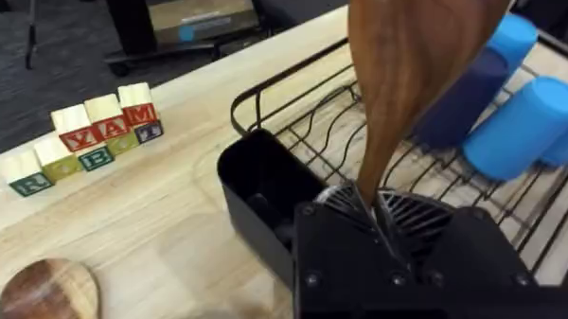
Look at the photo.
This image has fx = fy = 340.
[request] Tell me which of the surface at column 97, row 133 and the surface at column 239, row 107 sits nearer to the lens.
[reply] surface at column 97, row 133
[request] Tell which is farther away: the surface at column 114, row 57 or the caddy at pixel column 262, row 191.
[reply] surface at column 114, row 57
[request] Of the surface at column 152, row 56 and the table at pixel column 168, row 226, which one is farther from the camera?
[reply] surface at column 152, row 56
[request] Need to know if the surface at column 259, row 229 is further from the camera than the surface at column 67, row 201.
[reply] No.
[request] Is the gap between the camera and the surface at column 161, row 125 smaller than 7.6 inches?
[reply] No.
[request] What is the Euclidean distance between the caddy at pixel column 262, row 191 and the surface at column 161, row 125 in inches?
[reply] 6
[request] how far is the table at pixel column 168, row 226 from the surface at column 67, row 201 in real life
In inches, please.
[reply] 4
